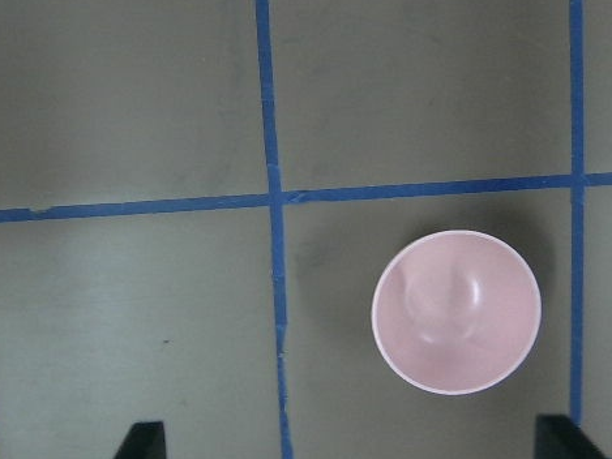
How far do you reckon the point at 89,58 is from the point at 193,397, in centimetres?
I get 27.8 centimetres.
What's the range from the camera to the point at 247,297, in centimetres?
It's 48.3 centimetres away.
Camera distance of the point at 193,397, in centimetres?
It's 49.3 centimetres away.
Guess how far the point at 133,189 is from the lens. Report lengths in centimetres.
Its depth is about 46.9 centimetres.
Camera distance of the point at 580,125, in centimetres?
47.0 centimetres, roughly.
